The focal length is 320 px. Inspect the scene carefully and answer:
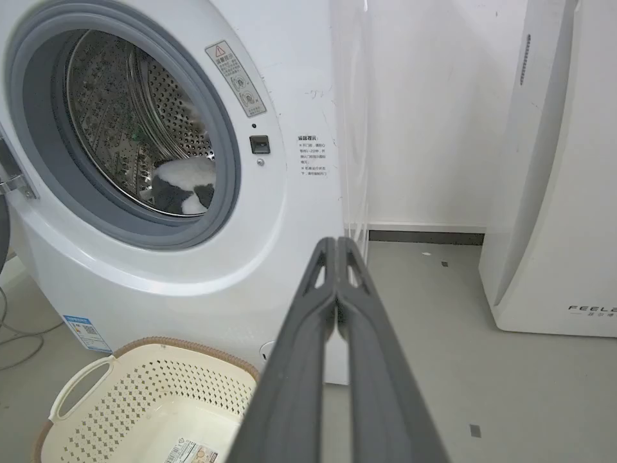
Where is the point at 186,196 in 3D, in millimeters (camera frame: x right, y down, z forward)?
(-248, -72, 658)

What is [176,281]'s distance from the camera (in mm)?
551

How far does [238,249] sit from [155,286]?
7.50 inches

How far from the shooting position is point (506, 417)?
1.696 ft

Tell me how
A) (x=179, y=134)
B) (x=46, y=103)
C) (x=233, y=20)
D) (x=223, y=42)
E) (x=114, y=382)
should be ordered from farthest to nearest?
(x=179, y=134), (x=114, y=382), (x=46, y=103), (x=223, y=42), (x=233, y=20)

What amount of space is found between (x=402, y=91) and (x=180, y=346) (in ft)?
2.416

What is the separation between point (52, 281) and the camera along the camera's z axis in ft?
2.009

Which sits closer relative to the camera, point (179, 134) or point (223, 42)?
point (223, 42)

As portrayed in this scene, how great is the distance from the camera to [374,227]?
988mm

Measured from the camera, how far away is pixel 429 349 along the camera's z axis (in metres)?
0.653

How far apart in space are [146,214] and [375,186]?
59.7cm

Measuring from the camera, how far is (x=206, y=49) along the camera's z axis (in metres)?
0.337

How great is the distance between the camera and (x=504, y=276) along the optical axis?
1.995ft

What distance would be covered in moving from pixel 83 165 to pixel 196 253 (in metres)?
0.257

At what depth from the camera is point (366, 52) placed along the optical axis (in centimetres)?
72.0

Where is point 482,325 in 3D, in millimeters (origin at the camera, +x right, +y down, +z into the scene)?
(390, 210, 683)

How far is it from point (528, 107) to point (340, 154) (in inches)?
14.36

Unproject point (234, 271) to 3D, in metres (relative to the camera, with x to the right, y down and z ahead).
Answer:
(-0.115, 0.062, 0.501)

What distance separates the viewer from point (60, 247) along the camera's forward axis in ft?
1.823

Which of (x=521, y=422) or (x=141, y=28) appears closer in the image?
(x=141, y=28)

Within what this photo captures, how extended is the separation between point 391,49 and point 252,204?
1.809 ft

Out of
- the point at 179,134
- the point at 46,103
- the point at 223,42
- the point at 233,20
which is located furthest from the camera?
the point at 179,134

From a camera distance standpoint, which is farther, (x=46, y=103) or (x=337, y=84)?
(x=46, y=103)
